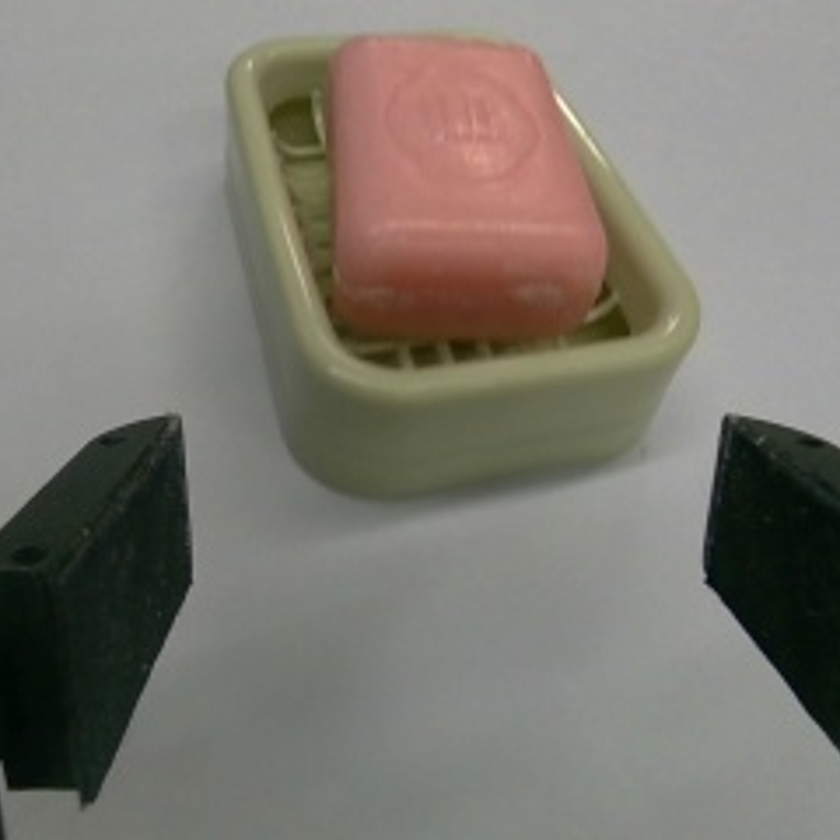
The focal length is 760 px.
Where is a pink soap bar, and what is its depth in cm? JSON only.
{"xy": [474, 246], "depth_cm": 14.4}
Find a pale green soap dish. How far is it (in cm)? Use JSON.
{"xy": [411, 418], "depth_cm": 14.3}
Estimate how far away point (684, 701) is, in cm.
14.1
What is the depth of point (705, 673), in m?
0.144
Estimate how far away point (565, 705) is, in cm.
13.9
